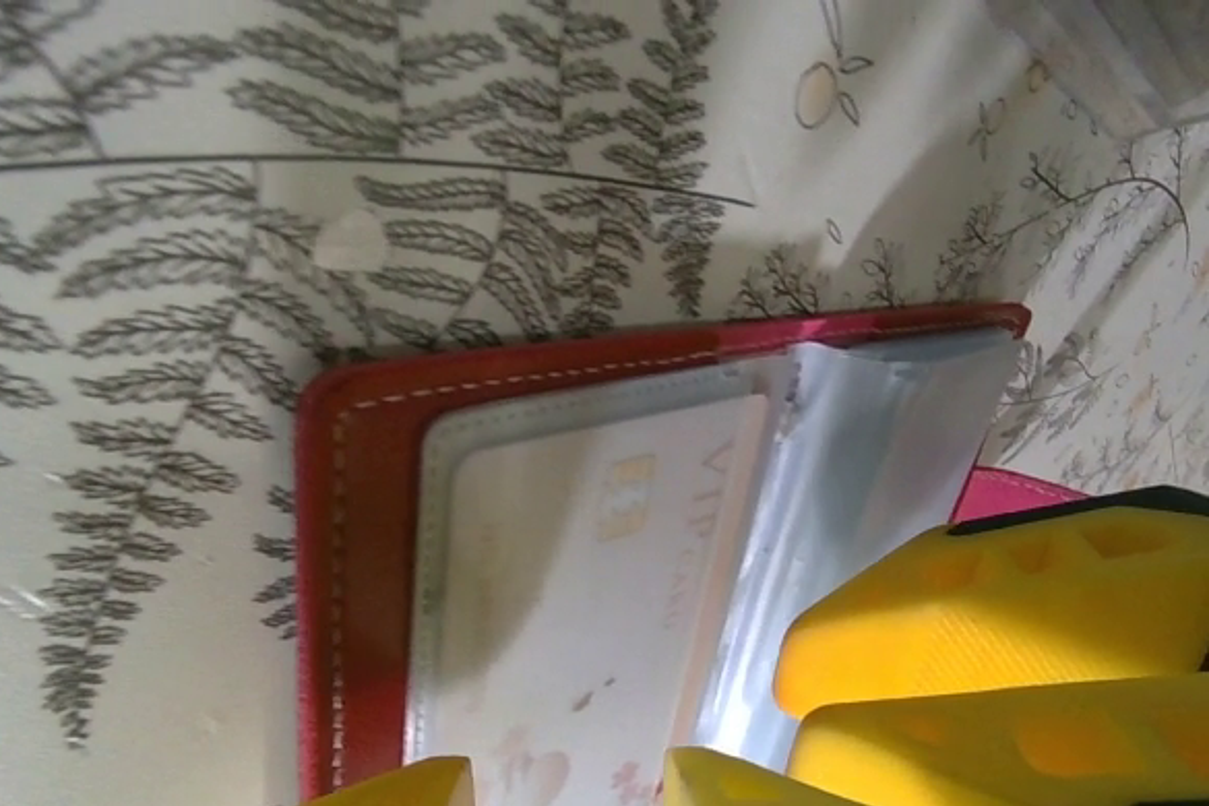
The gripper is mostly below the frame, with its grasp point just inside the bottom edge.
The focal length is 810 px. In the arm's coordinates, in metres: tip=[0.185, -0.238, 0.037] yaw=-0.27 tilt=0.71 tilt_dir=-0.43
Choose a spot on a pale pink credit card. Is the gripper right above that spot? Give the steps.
Pale pink credit card: pixel (569, 600)
Where the gripper would land: (485, 711)
Offset right in the image ~ 0.015 m
Offset up in the image ~ 0.010 m
Image right, in the arm's axes = (cos(yaw), sin(yaw)) = (cos(-0.27), sin(-0.27)) = (0.964, -0.267)
Image up, in the arm's axes = (-sin(yaw), cos(yaw)) = (0.267, 0.964)
Move = offset right * image right + offset up * image up = 0.015 * (0.964, -0.267) + 0.010 * (0.267, 0.964) = (0.017, 0.006) m
Goal = tip + move = (0.185, -0.238) + (0.017, 0.006) = (0.202, -0.232) m
Distance to move = sqrt(0.017**2 + 0.006**2) = 0.018 m
Lined up (within 0.02 m)? 0.018 < 0.02, so yes
